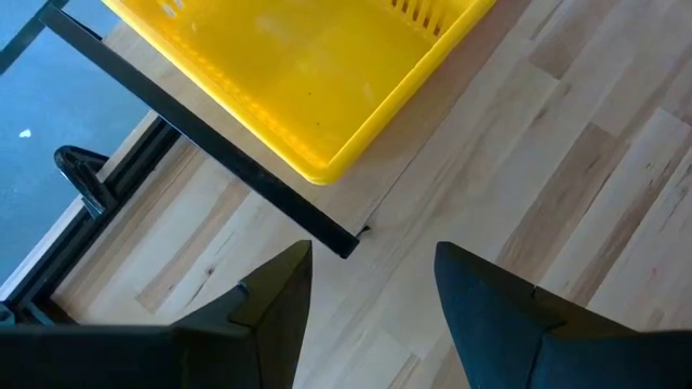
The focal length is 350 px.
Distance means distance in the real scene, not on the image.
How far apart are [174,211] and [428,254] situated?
9.83 inches

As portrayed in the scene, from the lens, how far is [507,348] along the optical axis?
2.71 inches

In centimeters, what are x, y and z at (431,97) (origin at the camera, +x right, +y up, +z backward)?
(4.7, 5.6, -19.6)

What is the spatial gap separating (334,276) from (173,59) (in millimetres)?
236

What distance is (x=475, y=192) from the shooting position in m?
0.333

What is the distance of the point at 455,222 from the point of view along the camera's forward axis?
1.083ft

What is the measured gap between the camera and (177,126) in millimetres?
165

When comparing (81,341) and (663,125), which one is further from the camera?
(663,125)

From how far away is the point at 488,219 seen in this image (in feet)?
1.079

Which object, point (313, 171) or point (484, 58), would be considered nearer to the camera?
point (313, 171)

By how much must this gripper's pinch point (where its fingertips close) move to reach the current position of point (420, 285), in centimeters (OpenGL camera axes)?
(5.6, -6.2, -21.4)

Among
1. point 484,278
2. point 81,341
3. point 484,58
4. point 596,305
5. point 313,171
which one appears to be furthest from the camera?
point 596,305

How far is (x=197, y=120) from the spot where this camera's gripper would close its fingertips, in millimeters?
114

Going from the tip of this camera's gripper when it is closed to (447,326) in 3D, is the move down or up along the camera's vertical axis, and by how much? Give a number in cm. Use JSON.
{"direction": "down", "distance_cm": 9.8}

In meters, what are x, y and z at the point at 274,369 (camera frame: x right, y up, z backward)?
(-0.014, -0.033, -0.067)

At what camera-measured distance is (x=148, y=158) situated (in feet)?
1.106

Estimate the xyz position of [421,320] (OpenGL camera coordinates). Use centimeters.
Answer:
(6.6, -11.2, -31.9)

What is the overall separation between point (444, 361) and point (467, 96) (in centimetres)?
25.2

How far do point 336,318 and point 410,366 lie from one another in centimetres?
7.9

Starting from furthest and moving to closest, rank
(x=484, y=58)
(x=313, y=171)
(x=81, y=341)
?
(x=484, y=58) > (x=313, y=171) > (x=81, y=341)

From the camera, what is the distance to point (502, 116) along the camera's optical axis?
0.343 metres

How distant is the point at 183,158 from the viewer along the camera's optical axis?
0.351 metres

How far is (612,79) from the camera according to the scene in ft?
1.125

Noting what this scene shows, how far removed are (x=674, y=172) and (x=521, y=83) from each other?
6.42 inches

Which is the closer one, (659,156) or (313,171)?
(313,171)

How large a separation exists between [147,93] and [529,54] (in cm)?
34.7

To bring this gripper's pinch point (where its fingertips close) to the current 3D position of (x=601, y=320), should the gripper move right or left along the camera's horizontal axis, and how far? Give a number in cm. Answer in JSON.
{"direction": "right", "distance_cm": 3.6}
